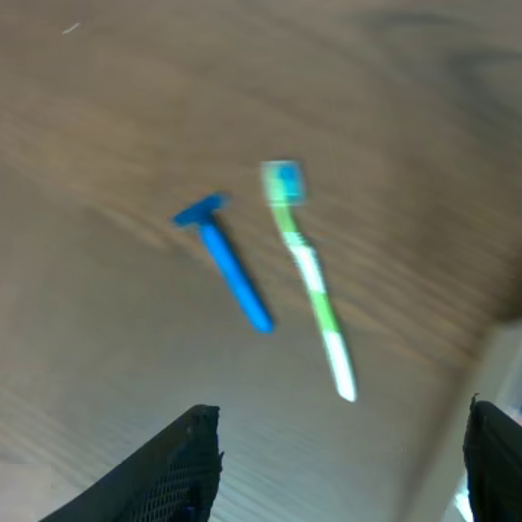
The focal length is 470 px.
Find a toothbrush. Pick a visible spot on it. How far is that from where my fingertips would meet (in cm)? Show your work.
Where the fingertips would meet: at (328, 429), depth ~ 9.5 cm
Toothbrush: at (282, 179), depth ~ 38.1 cm
Forward = object depth - fingertip depth = 38.1 - 9.5 = 28.6 cm
Right of the fingertips ~ -4.0 cm
Down from the fingertips ~ -10.1 cm
Straight-line distance = sqrt(forward**2 + right**2 + down**2) = sqrt(28.6**2 + (-4.0)**2 + (-10.1)**2) = 30.6 cm
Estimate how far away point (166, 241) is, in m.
0.37
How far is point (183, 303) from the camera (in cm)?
36.1
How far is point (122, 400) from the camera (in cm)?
34.6
